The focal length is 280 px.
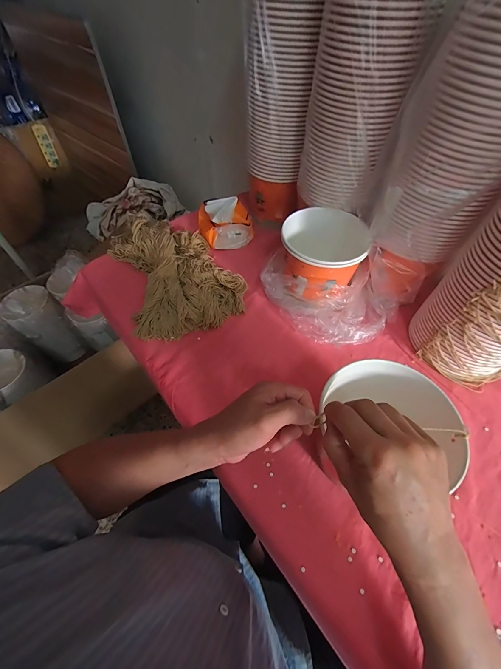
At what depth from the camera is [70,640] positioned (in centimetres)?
20.4

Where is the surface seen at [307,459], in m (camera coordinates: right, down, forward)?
(0.087, 0.192, 0.427)

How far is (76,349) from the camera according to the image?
47.96 inches

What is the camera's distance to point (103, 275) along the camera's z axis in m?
0.669

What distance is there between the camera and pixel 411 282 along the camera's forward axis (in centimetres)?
50.0

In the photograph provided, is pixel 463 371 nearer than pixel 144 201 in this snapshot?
Yes

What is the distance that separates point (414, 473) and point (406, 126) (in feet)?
1.491

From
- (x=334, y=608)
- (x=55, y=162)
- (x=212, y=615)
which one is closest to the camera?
(x=212, y=615)

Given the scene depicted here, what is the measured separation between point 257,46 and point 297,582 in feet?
2.684

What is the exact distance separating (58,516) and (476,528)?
0.518 m

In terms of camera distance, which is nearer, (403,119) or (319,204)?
(403,119)

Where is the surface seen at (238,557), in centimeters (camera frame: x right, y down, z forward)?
(-2.2, 39.6, 49.7)

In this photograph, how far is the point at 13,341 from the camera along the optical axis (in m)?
1.022

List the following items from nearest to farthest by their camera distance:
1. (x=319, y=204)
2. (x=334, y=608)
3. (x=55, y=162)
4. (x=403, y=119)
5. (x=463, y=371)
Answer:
1. (x=334, y=608)
2. (x=403, y=119)
3. (x=463, y=371)
4. (x=319, y=204)
5. (x=55, y=162)

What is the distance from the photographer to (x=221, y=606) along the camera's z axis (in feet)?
1.068

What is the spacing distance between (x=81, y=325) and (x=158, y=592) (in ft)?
2.955

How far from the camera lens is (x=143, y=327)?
548mm

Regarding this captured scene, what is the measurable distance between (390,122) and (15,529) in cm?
68.8

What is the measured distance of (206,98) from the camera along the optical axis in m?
1.059

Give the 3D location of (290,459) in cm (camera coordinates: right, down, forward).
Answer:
(6.1, 19.1, 42.7)

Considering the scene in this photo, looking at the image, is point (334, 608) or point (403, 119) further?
point (403, 119)

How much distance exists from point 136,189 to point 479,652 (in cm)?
139.1

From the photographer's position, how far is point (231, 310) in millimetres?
586
